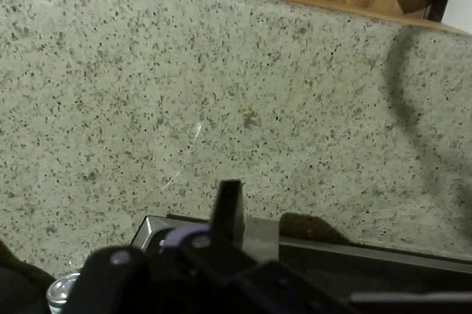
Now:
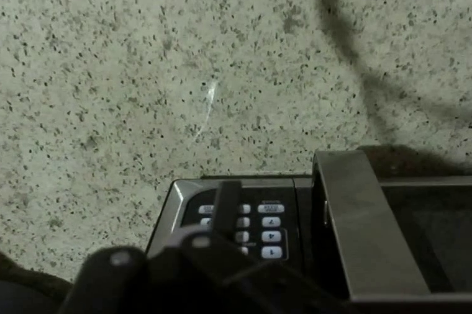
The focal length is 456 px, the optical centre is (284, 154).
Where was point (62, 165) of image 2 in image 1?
[66, 189]
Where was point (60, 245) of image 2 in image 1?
[51, 246]
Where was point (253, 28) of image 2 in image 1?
[222, 120]
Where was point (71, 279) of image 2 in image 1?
[53, 273]
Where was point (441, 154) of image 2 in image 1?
[345, 227]
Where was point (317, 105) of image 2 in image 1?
[260, 178]
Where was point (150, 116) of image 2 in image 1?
[138, 166]
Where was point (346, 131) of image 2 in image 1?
[278, 200]
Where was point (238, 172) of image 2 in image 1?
[196, 215]
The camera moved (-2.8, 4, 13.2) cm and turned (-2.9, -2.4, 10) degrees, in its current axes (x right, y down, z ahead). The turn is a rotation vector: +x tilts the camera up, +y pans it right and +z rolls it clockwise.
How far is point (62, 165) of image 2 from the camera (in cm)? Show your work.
Match in image 1: (66, 189)
Lens distortion: small
Corrected for the turn = (66, 189) rotated by (2.9, 2.4, -10) degrees = (97, 200)
Disparity in x = 97 - 62 = 35 px
Pixels from centre = 97 - 284 = -187 px
Depth = (focal length × move right - pixels from centre × move ahead) / disparity = (456 × (-2.8) - (-187) × 13.2) / 35 = (-1276.8 - (-2468.4)) / 35 = 1191.6 / 35 = 34.0 cm
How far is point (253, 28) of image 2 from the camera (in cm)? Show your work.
Match in image 1: (222, 120)
Lens distortion: small
Corrected for the turn = (222, 120) rotated by (2.9, 2.4, -10) degrees = (234, 107)
Disparity in y = 107 - 28 = 79 px
Pixels from centre = 107 - 154 = -47 px
Depth = (focal length × move down - pixels from centre × move ahead) / disparity = (456 × 4 - (-47) × 13.2) / 79 = (1824 - (-620.4)) / 79 = 2444.4 / 79 = 30.9 cm
